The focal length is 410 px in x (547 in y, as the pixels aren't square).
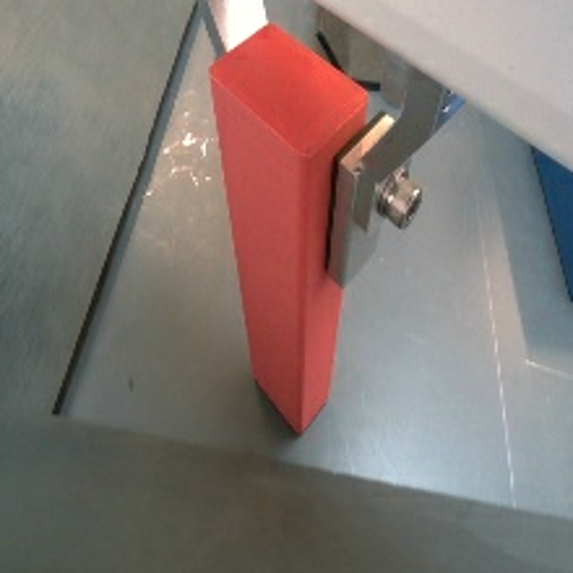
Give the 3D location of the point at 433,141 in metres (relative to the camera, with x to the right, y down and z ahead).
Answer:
(0.117, -0.087, 0.325)

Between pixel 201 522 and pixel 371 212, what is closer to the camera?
pixel 371 212

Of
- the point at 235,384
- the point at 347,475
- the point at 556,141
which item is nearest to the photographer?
the point at 556,141

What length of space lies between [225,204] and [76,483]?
0.560 feet

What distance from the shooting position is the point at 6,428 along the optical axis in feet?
0.657

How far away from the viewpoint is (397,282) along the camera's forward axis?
26.9 cm

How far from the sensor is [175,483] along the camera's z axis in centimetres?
18.3

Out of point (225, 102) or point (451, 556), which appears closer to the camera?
point (225, 102)

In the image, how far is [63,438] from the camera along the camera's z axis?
0.201m

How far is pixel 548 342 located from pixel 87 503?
0.263 m

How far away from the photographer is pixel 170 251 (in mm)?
277

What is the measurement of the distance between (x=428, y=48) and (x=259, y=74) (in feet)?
0.195

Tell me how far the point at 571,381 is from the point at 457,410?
0.073 m

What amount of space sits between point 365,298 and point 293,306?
0.396 feet

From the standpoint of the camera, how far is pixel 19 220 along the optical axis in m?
0.228

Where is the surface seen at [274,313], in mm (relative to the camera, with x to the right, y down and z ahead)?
(-5, 9, 171)

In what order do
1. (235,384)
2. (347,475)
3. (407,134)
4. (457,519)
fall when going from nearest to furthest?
1. (407,134)
2. (457,519)
3. (347,475)
4. (235,384)

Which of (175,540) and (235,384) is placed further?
(235,384)

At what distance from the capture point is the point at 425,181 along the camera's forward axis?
0.308m

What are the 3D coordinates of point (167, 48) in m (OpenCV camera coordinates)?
(-0.101, -0.153, 0.344)

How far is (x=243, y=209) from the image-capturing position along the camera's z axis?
14.5cm

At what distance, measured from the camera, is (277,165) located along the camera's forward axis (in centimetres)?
11.6

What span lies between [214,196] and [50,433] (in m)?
0.157
